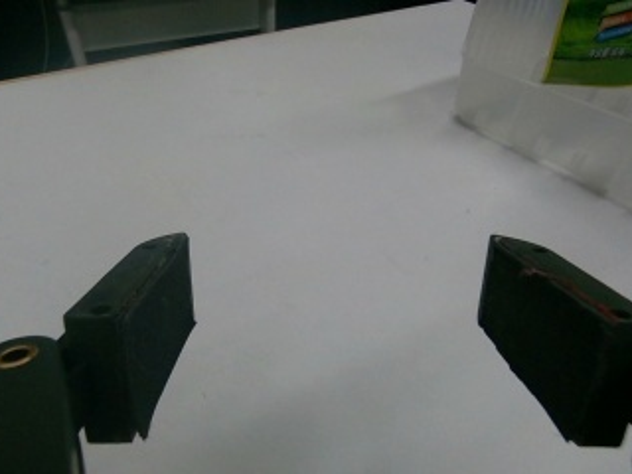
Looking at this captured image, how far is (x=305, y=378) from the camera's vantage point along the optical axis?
18.0 cm

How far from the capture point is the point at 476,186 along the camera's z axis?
0.947 feet

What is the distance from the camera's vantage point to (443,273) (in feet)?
0.75

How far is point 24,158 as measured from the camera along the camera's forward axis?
0.28 metres

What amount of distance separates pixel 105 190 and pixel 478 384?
0.758ft

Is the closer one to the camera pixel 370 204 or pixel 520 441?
pixel 520 441

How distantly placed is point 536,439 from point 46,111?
378mm

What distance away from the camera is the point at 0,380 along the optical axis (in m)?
0.06

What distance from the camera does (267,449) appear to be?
157mm

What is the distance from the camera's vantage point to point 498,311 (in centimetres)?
9.6

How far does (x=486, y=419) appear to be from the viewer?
0.567ft

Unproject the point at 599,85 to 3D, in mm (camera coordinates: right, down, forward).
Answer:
(175, -94, 272)

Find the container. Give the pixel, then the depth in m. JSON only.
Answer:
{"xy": [589, 139], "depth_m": 0.280}

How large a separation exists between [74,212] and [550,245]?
0.28m

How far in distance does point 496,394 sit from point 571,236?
127mm

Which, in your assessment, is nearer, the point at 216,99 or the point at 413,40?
the point at 216,99

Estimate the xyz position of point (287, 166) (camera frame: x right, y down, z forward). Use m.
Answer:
(-0.020, -0.047, 0.290)

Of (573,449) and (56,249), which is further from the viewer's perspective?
(56,249)
